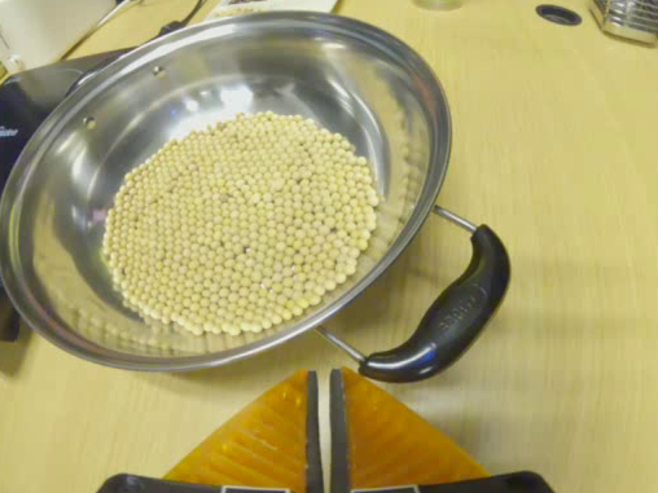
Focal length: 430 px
what depth is the wide steel pot at pixel (224, 186) at
[millimetres] 260 mm
What is the depth separation between the point at (227, 237) and the white toaster at pixel (43, 12), the farther of the two in millimetres? 145 mm
What's the z-distance of the point at (552, 480) from the camera in millimetres? 152 mm
Which is more close to camera, the point at (618, 13) or the point at (526, 274)? The point at (526, 274)
What distance is the point at (88, 0) from the camera at in millimetres? 469 mm
Let me know the depth of the point at (355, 485). [millimetres] 81 mm
Can you tell if the point at (530, 277) is more than 100 mm away from the camera? Yes
For the log: distance between the white toaster at pixel (43, 12) and the point at (355, 485) in millimetres? 660 mm
